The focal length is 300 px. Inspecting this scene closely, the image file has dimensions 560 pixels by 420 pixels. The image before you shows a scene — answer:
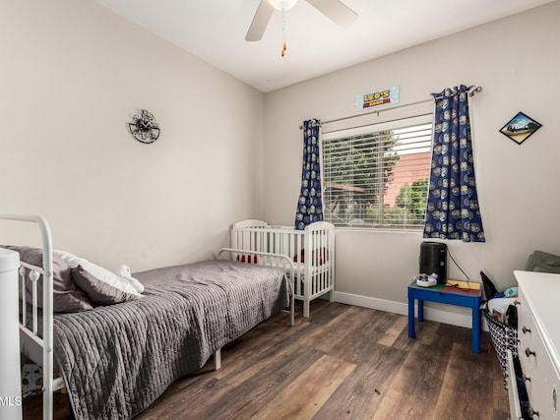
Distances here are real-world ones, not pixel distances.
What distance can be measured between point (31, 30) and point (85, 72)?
0.35 meters

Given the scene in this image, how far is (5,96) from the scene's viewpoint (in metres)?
1.73

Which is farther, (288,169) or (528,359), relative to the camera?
(288,169)

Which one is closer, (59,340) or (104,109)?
(59,340)

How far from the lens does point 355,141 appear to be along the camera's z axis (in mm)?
3265

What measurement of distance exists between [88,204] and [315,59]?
246 centimetres

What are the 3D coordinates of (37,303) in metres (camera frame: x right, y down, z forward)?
(-1.09, 0.42, 1.31)

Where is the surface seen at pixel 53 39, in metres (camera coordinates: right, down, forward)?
(-1.50, -1.13, 1.94)

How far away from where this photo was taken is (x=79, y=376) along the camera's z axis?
122 centimetres

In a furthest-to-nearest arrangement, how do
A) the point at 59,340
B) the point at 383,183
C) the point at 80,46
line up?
1. the point at 383,183
2. the point at 80,46
3. the point at 59,340

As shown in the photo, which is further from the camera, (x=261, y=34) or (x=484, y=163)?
(x=484, y=163)

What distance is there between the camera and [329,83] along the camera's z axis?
11.1 ft

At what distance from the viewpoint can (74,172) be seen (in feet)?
6.71

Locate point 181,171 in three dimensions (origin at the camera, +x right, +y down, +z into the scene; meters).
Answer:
(-0.94, -0.36, 2.83)

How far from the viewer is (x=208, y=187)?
10.3 feet

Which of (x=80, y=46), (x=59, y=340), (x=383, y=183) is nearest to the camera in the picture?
(x=59, y=340)

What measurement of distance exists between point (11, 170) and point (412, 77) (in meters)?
3.23

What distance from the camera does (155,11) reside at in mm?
2273

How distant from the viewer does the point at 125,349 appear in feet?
4.58

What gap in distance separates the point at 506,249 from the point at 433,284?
630 mm

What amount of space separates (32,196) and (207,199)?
1.51 meters

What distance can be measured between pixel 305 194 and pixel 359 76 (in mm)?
1345

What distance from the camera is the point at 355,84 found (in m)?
3.19
